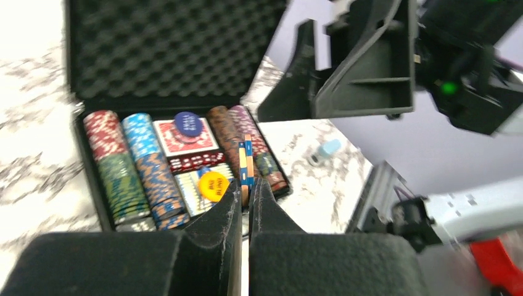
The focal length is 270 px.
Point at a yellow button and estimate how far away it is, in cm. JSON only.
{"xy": [213, 184], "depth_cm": 39.1}
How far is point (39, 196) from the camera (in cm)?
30.5
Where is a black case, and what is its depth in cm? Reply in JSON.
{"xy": [164, 58], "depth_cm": 38.5}
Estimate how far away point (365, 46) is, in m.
0.183
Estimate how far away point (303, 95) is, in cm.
26.4
